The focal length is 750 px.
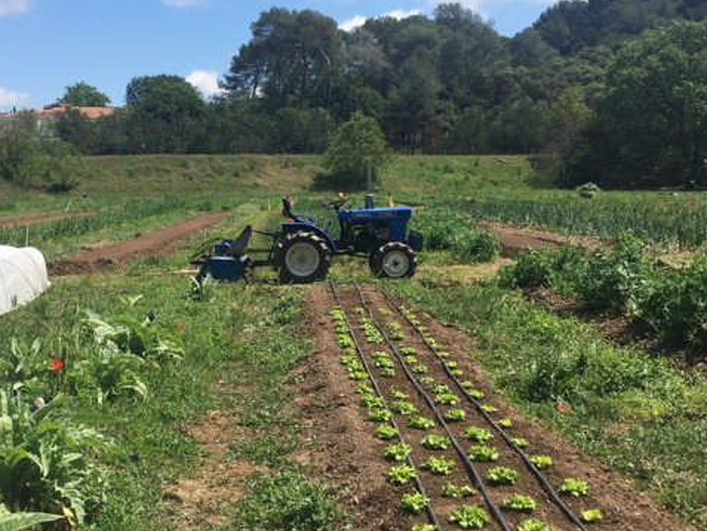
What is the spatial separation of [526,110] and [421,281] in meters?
52.6

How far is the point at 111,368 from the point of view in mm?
6782

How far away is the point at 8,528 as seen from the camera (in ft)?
11.6

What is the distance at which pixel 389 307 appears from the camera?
11.4m

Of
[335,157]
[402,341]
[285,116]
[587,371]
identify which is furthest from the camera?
[285,116]

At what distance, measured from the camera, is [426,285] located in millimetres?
13629

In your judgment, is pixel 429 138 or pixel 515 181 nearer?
pixel 515 181

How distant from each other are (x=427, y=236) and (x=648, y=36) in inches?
1695

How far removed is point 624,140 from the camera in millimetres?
50128

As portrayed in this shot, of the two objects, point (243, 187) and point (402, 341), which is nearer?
point (402, 341)

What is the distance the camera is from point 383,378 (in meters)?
7.91

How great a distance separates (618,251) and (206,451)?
738 centimetres

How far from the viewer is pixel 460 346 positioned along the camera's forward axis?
9.39m

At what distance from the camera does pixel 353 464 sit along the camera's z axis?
223 inches

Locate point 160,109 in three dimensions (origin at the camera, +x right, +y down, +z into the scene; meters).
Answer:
(-18.98, -15.40, 72.09)

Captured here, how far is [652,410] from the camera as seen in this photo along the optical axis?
6.83 m

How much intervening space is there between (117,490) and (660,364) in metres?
5.67

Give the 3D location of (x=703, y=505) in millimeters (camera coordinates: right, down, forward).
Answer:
(2311, 1586, 5173)

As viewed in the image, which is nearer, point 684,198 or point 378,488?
point 378,488

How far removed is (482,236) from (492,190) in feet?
109

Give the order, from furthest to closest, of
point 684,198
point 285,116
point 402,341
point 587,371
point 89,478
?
point 285,116
point 684,198
point 402,341
point 587,371
point 89,478

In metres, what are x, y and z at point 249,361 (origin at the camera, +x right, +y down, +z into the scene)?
(-1.25, 1.15, 8.93)

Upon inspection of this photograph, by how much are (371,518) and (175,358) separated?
373cm
